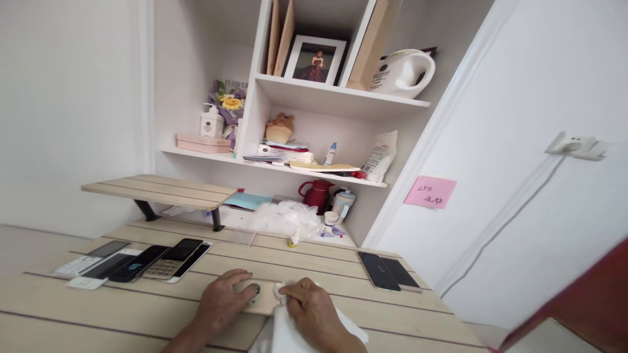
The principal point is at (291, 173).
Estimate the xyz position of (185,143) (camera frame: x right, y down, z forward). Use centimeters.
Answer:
(-40.7, -15.0, 59.4)

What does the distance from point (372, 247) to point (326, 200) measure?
1.116 feet

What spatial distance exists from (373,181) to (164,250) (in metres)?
0.729

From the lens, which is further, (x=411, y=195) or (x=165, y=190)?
(x=411, y=195)

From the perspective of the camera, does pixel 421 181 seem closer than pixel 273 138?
Yes

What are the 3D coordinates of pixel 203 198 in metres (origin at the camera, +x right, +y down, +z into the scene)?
(-0.245, 0.091, 0.430)

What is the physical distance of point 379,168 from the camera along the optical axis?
1.852 feet

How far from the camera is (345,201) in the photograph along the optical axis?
75.1 centimetres

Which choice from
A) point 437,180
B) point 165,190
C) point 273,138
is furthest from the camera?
point 273,138

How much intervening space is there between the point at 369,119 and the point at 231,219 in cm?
92.7

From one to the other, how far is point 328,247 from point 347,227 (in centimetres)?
25.9

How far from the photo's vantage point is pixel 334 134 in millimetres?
867

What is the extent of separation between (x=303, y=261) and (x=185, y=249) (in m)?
0.355

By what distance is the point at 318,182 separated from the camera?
0.854 metres

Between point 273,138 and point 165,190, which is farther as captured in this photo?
point 273,138

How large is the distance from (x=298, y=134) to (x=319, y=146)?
0.152 m

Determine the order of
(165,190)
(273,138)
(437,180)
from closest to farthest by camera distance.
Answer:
(165,190)
(437,180)
(273,138)

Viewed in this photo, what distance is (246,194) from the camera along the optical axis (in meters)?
0.967

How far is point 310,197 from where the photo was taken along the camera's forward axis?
85.8 centimetres

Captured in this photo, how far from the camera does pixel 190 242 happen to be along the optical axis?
1.592 feet

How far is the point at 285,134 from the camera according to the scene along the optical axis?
753mm

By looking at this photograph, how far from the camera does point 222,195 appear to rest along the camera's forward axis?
0.463 m

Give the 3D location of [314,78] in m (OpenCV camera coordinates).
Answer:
(0.077, -0.434, 0.533)
